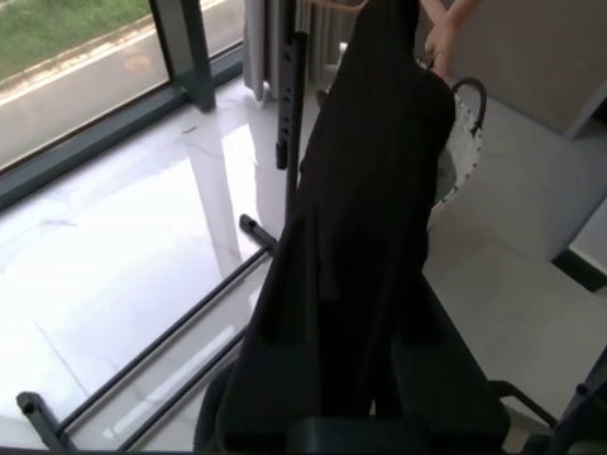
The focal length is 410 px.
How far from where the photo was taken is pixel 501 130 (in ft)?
5.277

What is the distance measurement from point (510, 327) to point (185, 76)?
1.331m

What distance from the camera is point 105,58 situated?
1285 millimetres

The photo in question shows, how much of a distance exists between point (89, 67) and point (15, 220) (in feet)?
1.686

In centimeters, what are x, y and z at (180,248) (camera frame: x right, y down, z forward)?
(-36.6, 6.2, 122.6)

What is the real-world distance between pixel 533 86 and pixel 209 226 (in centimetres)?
131.1

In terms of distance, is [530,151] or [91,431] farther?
[530,151]

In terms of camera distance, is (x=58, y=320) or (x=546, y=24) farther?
(x=546, y=24)

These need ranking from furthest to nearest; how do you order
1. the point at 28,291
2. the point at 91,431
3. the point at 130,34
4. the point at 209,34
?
the point at 209,34 > the point at 130,34 > the point at 28,291 > the point at 91,431

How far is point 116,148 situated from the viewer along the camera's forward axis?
4.567ft

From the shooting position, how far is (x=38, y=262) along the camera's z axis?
115.9cm

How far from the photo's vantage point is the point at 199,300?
1.147 m

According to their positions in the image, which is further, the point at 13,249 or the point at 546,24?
the point at 546,24

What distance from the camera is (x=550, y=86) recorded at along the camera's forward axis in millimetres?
1529

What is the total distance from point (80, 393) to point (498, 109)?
1.736 meters

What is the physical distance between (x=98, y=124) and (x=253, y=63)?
566 millimetres

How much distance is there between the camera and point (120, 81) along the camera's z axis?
1.373 metres

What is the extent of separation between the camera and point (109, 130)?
1366 millimetres

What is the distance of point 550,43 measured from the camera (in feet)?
4.737

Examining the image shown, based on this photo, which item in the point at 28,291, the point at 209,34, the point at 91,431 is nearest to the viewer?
the point at 91,431

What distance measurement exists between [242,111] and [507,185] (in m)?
0.995

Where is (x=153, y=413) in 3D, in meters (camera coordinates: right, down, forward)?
(-0.357, 0.446, 0.978)

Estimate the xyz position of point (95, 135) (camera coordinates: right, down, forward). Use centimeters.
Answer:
(-68.3, -30.1, 135.0)
